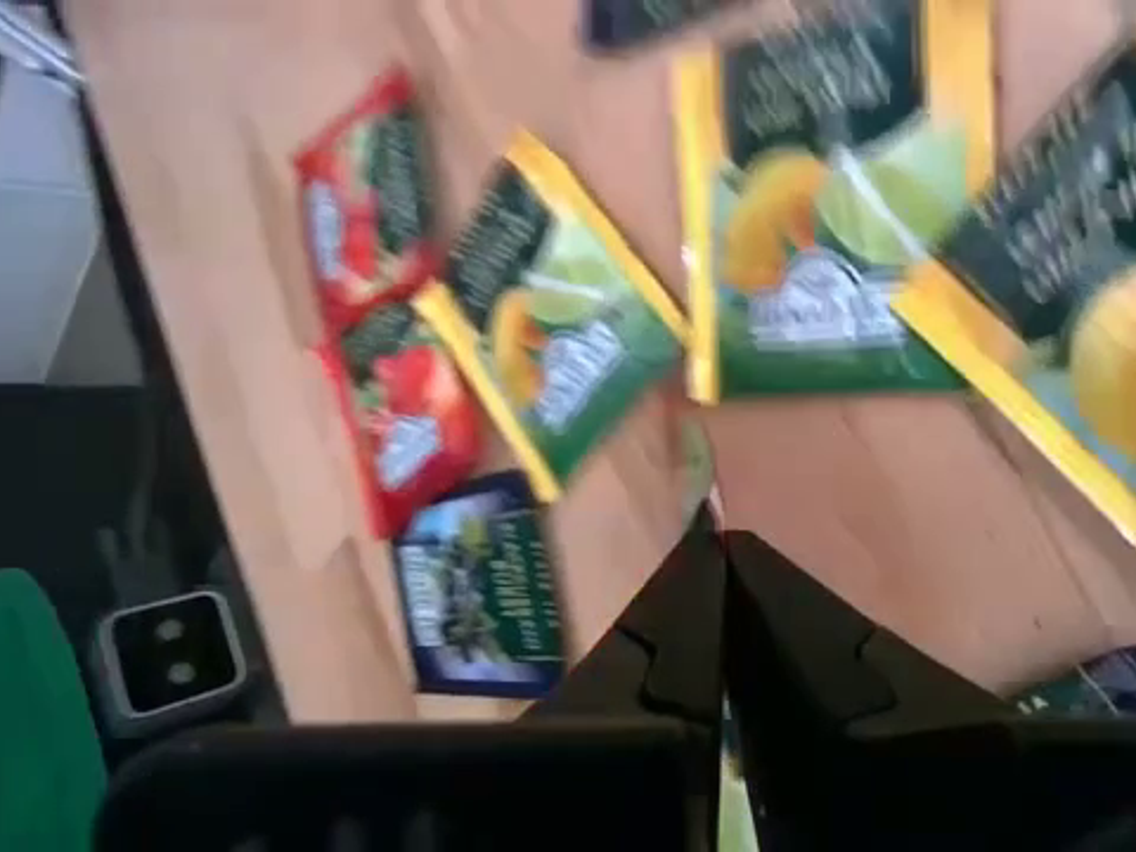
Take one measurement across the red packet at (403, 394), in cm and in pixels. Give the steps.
True size: about 6.9 cm
Opposite edges: (376, 305), (435, 500)
Size in the image = sqrt((435 - 376)^2 + (500 - 305)^2) = 204 px
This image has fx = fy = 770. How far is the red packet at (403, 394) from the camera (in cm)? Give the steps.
Depth = focal length * true size / size in the image = 770 * 6.9 / 204 = 26.0 cm
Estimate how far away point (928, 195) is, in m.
0.14
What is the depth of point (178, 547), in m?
0.34
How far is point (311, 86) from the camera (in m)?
0.27
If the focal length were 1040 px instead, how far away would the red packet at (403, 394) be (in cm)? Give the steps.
Depth = focal length * true size / size in the image = 1040 * 6.9 / 204 = 35.2 cm
